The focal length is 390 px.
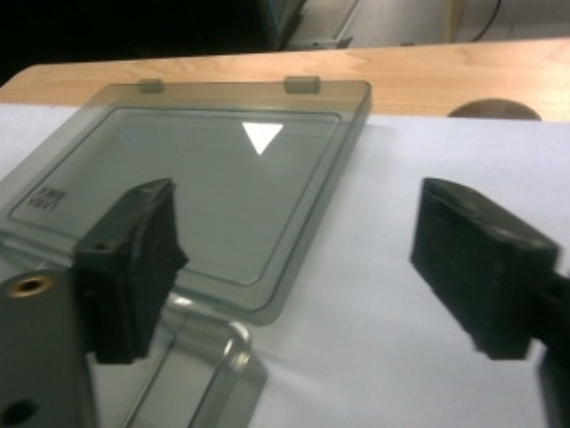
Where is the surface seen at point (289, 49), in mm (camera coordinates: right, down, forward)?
(19, -736, 1728)

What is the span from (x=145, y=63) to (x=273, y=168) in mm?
264

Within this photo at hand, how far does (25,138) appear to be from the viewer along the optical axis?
1.067 feet

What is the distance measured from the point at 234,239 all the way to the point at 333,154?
0.072 metres

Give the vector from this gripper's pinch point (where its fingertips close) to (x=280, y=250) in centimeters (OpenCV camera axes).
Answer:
(-0.6, 1.1, 6.9)

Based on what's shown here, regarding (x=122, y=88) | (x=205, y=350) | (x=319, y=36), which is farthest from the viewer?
(x=319, y=36)

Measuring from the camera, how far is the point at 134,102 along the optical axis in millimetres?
311

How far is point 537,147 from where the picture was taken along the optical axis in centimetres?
18.1

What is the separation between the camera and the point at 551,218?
0.158 metres

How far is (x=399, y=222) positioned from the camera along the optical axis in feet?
0.577

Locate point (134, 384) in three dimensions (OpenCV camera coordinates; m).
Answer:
(-0.062, 0.070, 0.155)

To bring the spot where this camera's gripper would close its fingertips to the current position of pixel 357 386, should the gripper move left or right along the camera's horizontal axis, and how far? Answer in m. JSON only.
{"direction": "right", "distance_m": 0.022}

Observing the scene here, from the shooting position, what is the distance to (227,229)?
0.199m

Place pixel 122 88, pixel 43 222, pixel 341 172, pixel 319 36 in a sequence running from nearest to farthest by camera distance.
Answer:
pixel 341 172
pixel 43 222
pixel 122 88
pixel 319 36

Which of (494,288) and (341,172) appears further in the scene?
(341,172)

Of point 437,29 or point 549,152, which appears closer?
point 549,152

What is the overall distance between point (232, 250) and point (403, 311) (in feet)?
0.273

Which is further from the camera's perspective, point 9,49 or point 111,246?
point 9,49

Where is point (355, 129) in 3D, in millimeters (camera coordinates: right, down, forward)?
(39, -47, 216)

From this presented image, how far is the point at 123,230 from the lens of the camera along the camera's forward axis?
75mm

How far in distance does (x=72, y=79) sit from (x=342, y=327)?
1.393ft

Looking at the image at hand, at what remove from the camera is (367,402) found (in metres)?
0.135

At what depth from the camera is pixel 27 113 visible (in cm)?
35.2

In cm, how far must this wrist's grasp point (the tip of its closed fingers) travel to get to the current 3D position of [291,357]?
6.3

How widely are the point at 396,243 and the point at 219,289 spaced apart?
0.081 m

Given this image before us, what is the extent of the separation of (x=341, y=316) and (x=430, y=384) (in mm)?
39

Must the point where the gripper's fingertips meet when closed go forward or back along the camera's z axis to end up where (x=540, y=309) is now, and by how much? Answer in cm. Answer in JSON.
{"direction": "back", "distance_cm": 3.9}
